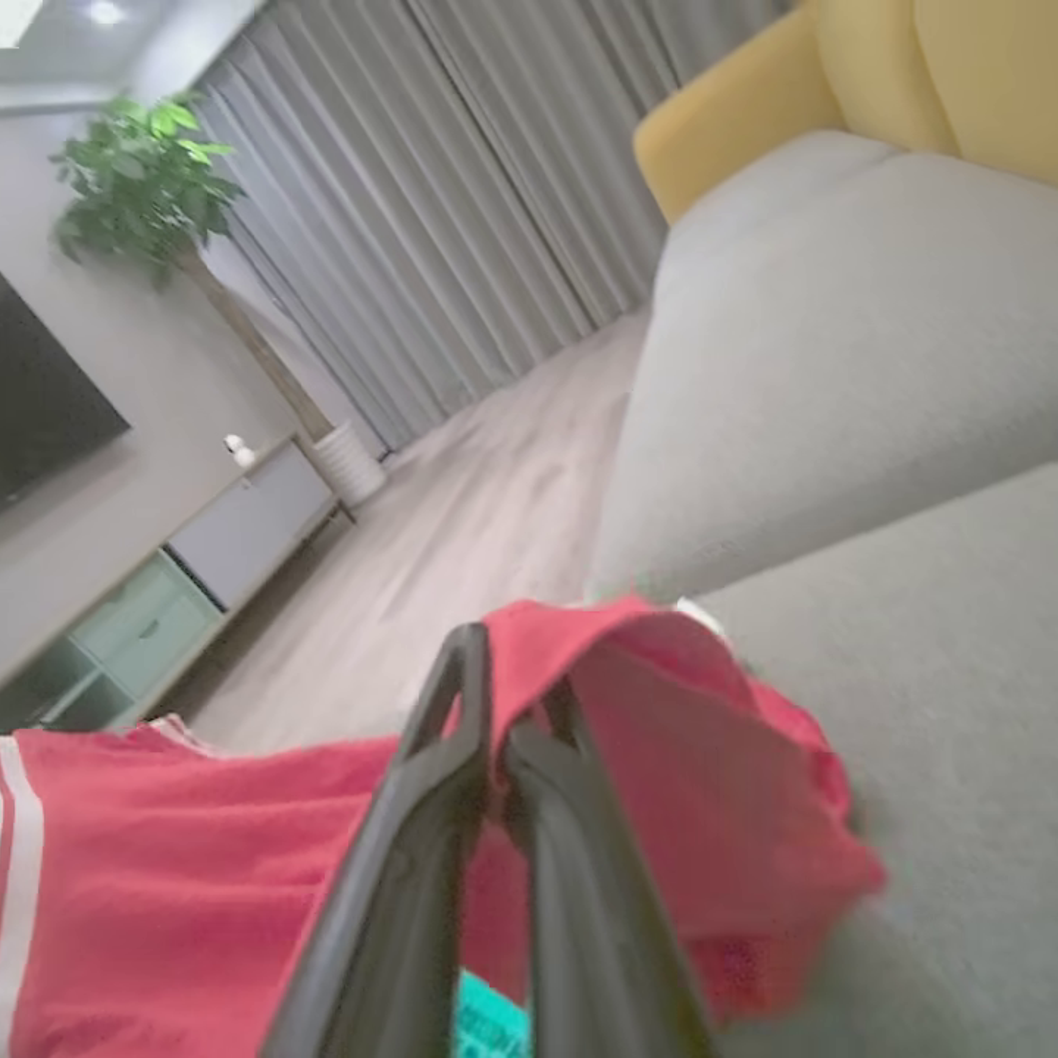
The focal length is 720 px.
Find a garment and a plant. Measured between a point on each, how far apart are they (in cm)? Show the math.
Garment: pixel (36, 891), depth ≈ 23.0 cm
Plant: pixel (146, 215), depth ≈ 301.3 cm
Difference across the image ≈ 212.2 cm
Depth difference = 301.3 − 23.0 = 278.3 cm
Straight-line distance = √(difference across the image² + depth difference²) = √(212.2² + 278.3²) = 350.0 cm
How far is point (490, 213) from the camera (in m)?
3.525
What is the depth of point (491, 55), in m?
3.156
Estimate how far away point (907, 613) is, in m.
0.342
